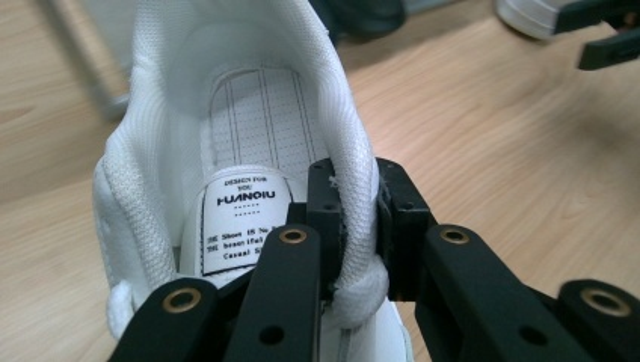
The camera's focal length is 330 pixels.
Which of pixel x=218, y=44 and the insole label at x=243, y=219 is at the greater distance from the camera?
A. pixel x=218, y=44 B. the insole label at x=243, y=219
A
How far from the camera would you say pixel x=438, y=204 is?
A. 0.06 m B. 0.12 m C. 0.26 m D. 0.03 m
C
Which is the more distant of pixel x=156, y=33 and pixel x=556, y=264?
A. pixel x=156, y=33 B. pixel x=556, y=264
B
what's the real distance pixel x=30, y=44 to the insole label at x=243, y=219
A. 0.24 m B. 0.14 m
A
Which is the far one, pixel x=453, y=214 or pixel x=23, y=234?
A. pixel x=23, y=234 B. pixel x=453, y=214
B
What's the depth of pixel x=30, y=44 in this frame?
A. 0.73 m B. 0.41 m C. 0.23 m
C
how far between pixel x=218, y=44 and pixel x=556, y=264
A. 1.20 m B. 0.48 m C. 0.30 m D. 0.76 m
C
